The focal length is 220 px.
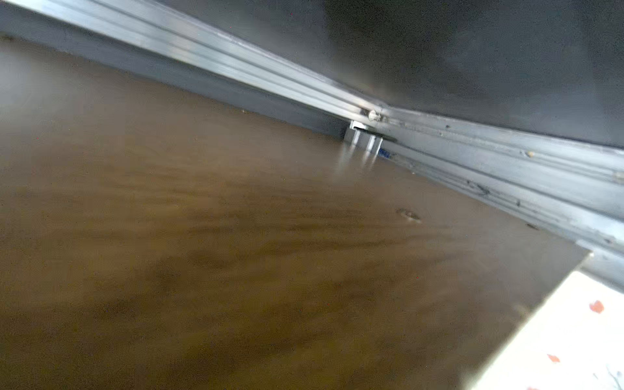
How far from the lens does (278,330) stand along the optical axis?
4.2 centimetres

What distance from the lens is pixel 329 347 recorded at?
0.041 m

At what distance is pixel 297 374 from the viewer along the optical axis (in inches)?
1.42

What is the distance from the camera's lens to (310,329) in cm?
4.4

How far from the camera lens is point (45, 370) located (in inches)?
1.11
